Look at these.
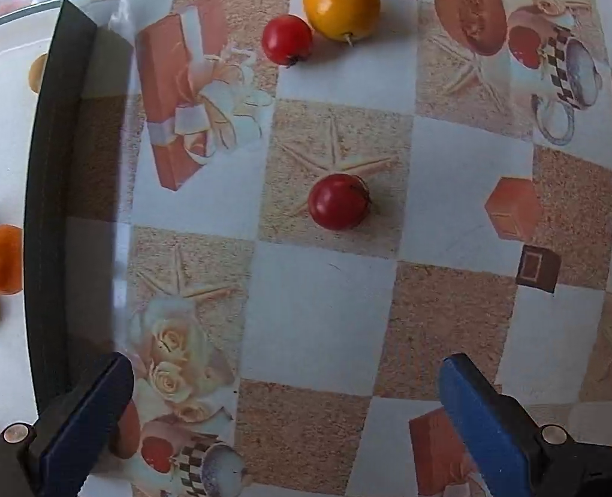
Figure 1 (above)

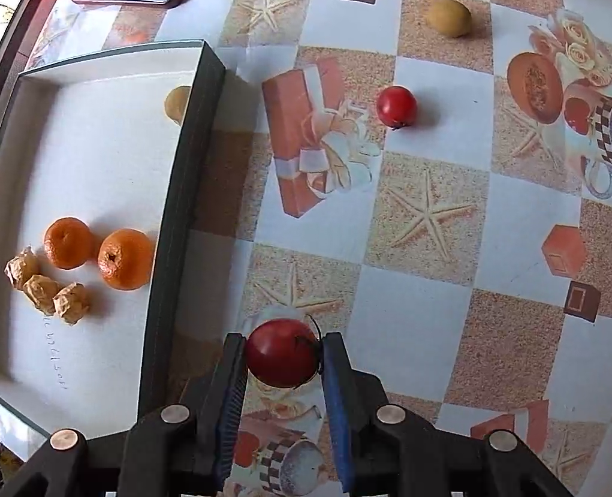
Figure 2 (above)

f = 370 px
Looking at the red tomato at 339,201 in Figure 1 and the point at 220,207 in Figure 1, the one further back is the point at 220,207 in Figure 1.
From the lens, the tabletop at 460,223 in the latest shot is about 7.2 inches away.
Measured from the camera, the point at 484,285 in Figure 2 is 7.0 inches away.
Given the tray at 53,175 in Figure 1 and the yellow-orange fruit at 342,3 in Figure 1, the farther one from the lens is the tray.
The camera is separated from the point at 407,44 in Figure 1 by 5.8 inches.
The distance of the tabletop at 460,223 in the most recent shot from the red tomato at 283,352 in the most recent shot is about 5.0 inches.
